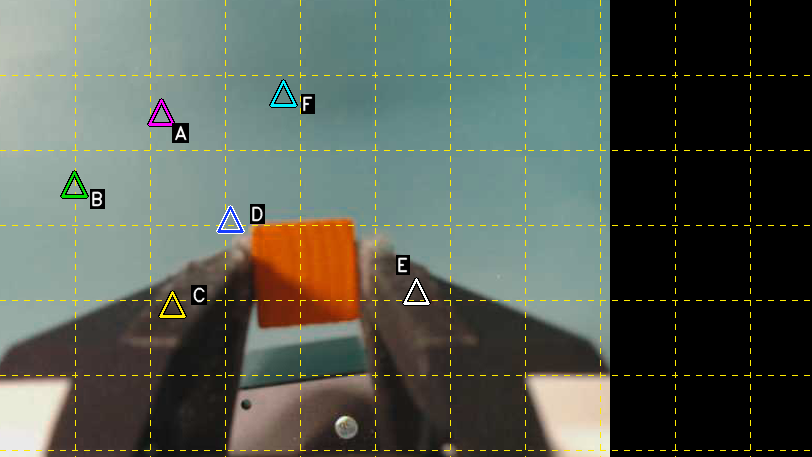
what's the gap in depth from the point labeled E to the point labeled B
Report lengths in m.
0.227 metres
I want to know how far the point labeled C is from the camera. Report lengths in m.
0.103 metres
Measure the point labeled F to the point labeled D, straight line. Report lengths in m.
0.067 metres
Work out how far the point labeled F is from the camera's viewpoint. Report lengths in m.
0.332 metres
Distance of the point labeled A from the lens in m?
0.335 metres
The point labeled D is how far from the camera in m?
0.331 metres
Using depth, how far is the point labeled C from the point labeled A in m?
0.248 metres
